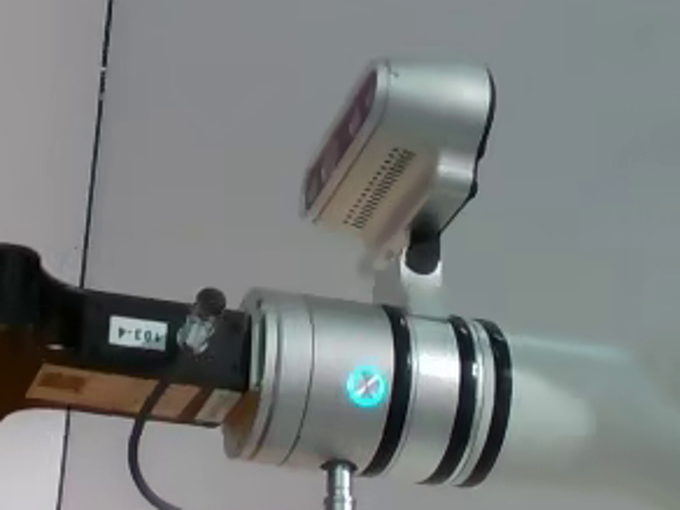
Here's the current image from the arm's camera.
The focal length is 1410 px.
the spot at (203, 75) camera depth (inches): 36
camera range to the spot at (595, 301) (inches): 33
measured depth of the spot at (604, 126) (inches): 33
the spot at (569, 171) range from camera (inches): 34
